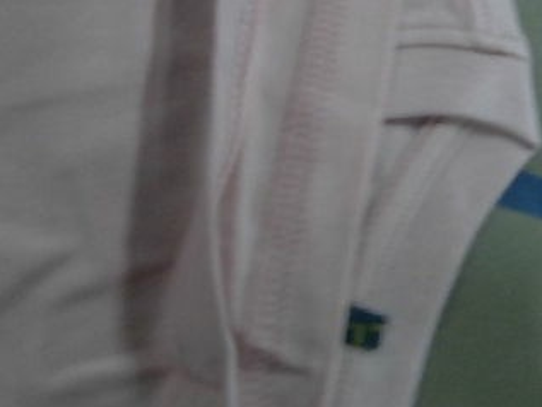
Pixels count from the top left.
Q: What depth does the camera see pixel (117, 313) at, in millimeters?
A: 159
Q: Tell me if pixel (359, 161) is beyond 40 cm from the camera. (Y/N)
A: N
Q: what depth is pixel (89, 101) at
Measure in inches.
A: 6.4
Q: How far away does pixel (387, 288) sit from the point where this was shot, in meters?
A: 0.172
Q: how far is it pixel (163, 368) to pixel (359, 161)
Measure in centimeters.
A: 5.8
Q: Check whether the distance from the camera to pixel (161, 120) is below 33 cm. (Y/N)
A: Y
